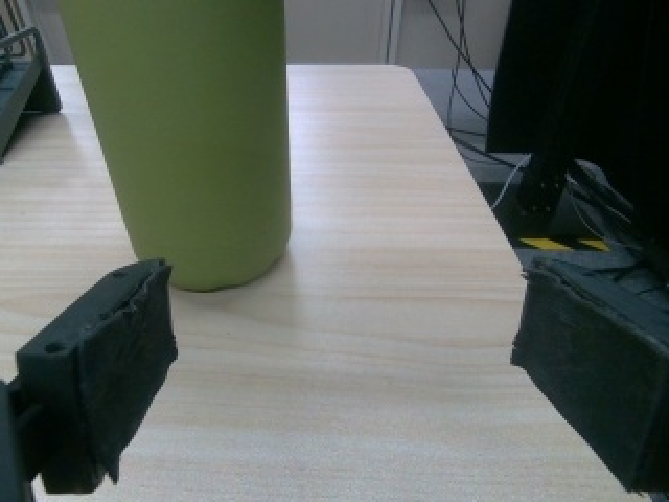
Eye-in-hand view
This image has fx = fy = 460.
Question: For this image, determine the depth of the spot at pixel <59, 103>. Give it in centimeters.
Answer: Roughly 33.9 cm

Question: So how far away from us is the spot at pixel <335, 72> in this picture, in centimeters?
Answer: Roughly 43.3 cm

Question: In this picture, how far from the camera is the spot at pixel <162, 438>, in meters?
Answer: Roughly 0.134 m

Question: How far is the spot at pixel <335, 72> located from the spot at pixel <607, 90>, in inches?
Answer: Roughly 41.6 in

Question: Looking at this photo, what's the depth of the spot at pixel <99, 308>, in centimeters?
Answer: Roughly 7.2 cm

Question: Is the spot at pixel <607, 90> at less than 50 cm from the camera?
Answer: No

